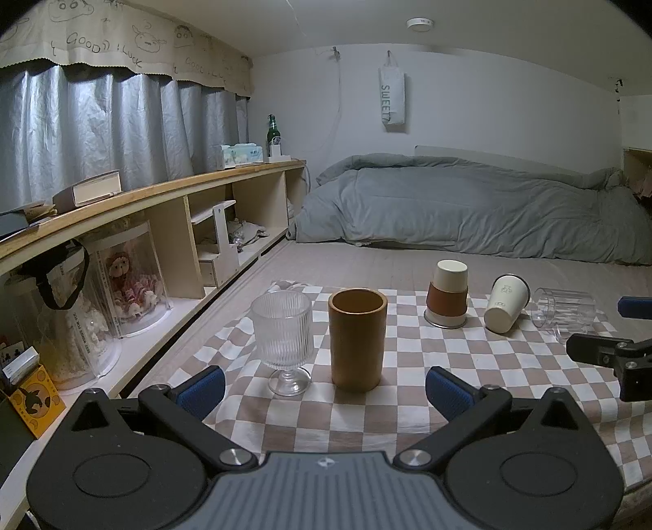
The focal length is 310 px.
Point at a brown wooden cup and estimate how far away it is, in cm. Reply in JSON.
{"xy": [363, 348], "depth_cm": 35.5}
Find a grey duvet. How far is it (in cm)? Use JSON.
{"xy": [456, 205], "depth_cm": 111.1}
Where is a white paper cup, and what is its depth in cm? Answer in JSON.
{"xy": [510, 293], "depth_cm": 48.0}
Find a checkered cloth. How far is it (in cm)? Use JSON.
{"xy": [388, 418], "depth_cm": 34.3}
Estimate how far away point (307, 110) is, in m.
1.342
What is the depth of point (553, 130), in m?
1.107
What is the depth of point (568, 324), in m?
0.456
